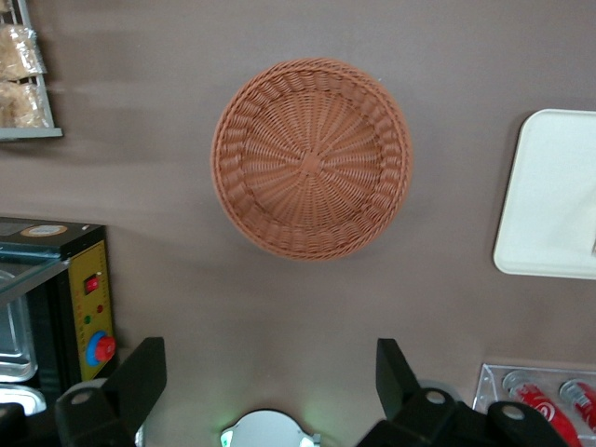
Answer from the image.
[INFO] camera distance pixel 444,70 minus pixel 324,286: -106 millimetres.
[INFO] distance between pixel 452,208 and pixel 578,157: 201 millimetres.
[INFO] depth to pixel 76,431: 90 millimetres.
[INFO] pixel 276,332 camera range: 669 millimetres.
